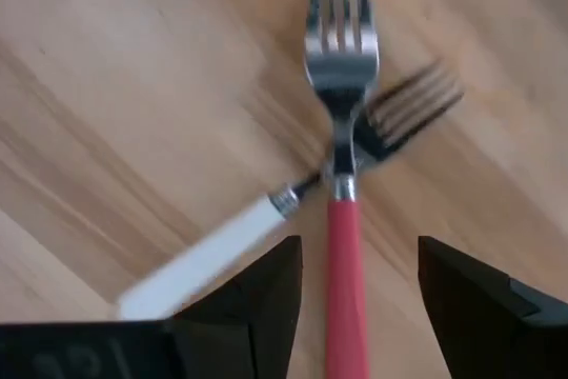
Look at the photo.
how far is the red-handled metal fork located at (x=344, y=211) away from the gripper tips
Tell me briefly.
The separation between the fingertips and the red-handled metal fork located at (x=344, y=211) measures 3.4 centimeters.
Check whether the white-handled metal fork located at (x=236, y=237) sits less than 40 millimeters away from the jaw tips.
No
